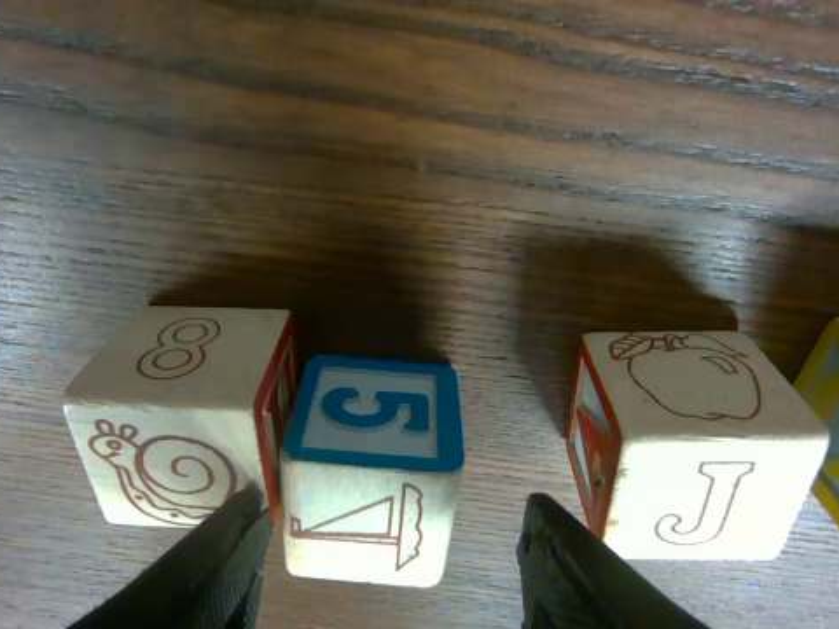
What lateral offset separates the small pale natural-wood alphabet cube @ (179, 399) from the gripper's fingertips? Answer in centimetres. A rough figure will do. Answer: It's 3 centimetres to the left.
